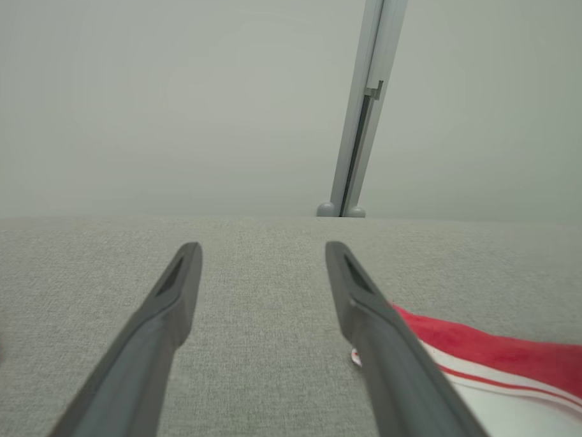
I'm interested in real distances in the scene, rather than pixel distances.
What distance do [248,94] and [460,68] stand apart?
40.5 centimetres

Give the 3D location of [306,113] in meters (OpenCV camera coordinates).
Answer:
(0.029, -0.209, 0.635)

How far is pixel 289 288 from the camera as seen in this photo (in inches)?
10.41

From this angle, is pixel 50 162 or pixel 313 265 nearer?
pixel 313 265

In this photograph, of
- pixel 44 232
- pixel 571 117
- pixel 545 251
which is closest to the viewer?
pixel 44 232

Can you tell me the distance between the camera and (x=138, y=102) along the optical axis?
589 millimetres

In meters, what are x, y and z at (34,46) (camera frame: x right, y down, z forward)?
(-0.461, -0.310, 0.522)

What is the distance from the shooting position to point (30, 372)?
0.172 m

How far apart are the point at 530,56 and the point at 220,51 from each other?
0.583m

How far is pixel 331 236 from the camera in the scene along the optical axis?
0.359m

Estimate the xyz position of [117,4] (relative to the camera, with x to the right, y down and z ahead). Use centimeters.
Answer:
(-29.5, -36.6, 51.1)

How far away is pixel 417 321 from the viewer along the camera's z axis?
23.4 centimetres

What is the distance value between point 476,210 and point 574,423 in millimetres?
672

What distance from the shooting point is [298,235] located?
356mm

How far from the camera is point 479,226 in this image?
1.403ft

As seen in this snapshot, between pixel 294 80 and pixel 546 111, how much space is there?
1.719ft

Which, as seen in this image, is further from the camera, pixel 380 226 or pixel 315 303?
pixel 380 226

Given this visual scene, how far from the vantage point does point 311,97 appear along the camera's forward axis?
0.622 metres

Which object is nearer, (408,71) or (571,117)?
(408,71)

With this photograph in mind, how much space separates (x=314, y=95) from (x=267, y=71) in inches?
3.97

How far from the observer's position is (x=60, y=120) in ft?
1.924

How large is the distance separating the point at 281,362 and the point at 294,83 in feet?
1.764

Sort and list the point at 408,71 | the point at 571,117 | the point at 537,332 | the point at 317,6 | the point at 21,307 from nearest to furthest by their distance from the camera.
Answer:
the point at 21,307 → the point at 537,332 → the point at 317,6 → the point at 408,71 → the point at 571,117
